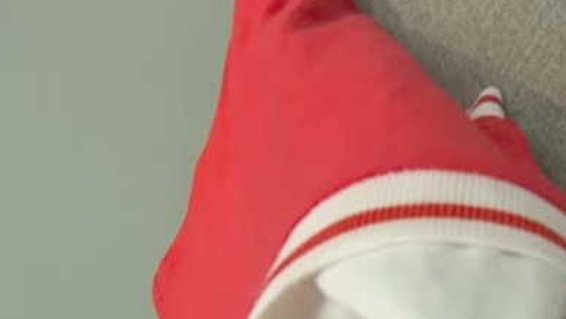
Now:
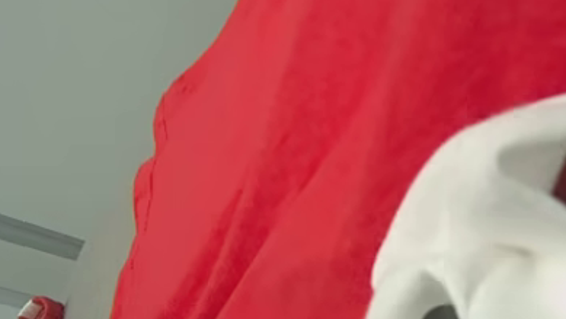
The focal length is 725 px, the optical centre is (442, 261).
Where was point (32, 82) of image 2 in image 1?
[51, 283]
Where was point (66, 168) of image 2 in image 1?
out of view
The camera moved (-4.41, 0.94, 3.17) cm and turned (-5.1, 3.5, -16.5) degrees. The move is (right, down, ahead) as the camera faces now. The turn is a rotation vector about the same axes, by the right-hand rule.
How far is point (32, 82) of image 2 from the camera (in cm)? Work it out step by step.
Match in image 1: (51, 283)
Lens distortion: small
With the camera's turn undone = (51, 283) rotated by (5.1, -3.5, 16.5) degrees = (9, 95)
Disparity in x = 9 − 32 = -23 px
Pixels from centre = 9 − 442 = -433 px
Depth = (focal length × move right − pixels from centre × move ahead) ÷ disparity = (725 × (-4.41) − (-433) × 3.17) ÷ (-23) = (-3197.25 − (-1372.61)) ÷ (-23) = -1824.64 ÷ (-23) = 79.3 cm
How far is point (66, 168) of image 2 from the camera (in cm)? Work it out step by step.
Match in image 1: out of view, so can't triangulate
Estimated depth ≈ 90.1 cm
